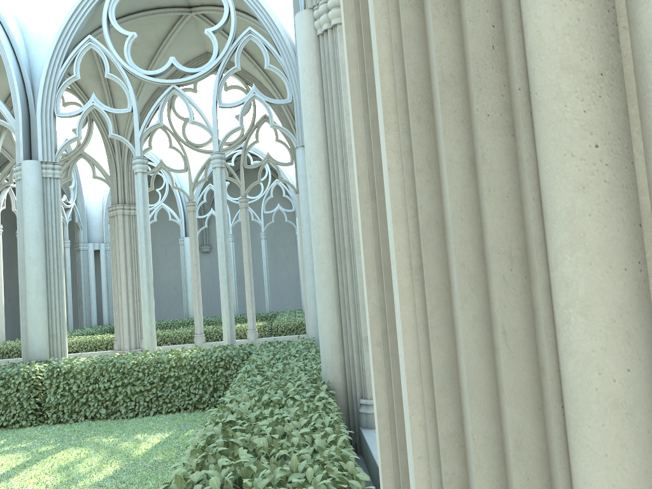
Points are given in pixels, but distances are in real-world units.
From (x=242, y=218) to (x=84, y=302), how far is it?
34.0ft

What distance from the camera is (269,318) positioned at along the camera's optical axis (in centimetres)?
2111

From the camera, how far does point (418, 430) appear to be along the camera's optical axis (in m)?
0.89

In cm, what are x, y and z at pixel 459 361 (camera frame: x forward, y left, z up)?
(86, -20, -18)

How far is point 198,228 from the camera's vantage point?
86.9 feet

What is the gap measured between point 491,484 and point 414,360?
21 cm

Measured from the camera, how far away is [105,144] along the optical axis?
13.9 metres

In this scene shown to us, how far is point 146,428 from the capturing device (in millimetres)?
7263

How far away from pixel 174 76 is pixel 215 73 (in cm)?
102

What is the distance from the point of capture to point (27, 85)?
9399 mm

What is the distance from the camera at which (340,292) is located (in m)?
4.60

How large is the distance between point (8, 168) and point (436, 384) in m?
15.3

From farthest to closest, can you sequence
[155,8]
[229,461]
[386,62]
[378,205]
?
[155,8]
[229,461]
[378,205]
[386,62]

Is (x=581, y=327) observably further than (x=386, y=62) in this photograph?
No

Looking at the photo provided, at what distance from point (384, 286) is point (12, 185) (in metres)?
17.5

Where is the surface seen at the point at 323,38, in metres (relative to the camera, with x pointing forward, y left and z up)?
(4.77, 0.02, 1.74)

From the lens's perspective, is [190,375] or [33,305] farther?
[33,305]

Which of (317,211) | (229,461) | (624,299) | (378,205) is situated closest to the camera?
(624,299)

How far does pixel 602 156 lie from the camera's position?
73 centimetres

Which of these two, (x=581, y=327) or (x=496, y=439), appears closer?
(x=581, y=327)

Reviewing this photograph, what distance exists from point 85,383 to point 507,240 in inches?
326

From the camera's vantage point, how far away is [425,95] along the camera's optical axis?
0.90 meters

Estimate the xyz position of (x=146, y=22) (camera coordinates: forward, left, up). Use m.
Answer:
(12.21, 3.88, 4.80)
